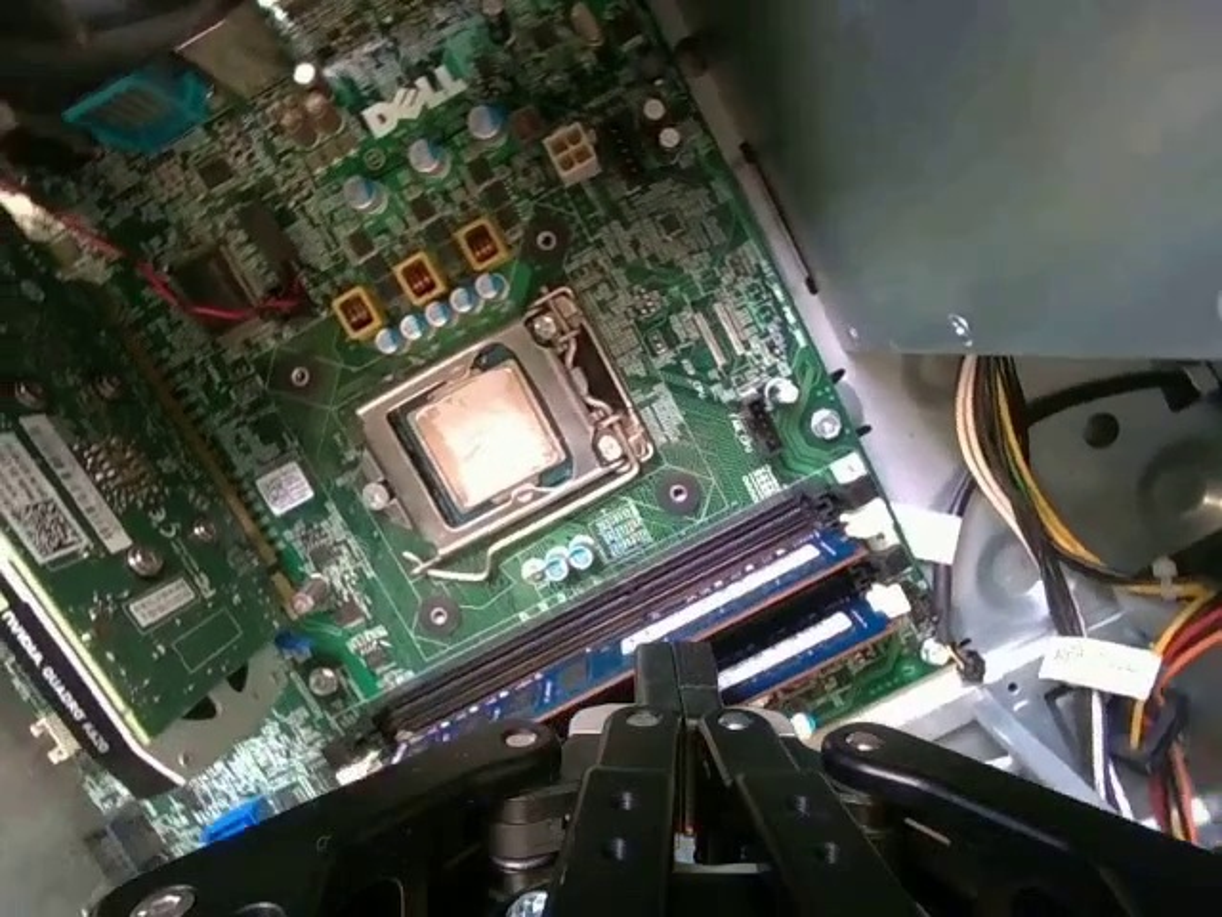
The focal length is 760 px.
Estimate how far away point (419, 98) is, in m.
0.190
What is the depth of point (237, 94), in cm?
19.0
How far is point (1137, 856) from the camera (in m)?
0.081
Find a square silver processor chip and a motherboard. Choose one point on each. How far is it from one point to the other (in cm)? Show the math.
Square silver processor chip: pixel (485, 434), depth ~ 19.8 cm
Motherboard: pixel (422, 400), depth ~ 19.8 cm
Difference across the image ~ 1.9 cm
Depth difference = 19.8 - 19.8 = 0.0 cm
Total distance = sqrt(difference across the image**2 + depth difference**2) = sqrt(1.9**2 + 0.0**2) = 1.9 cm
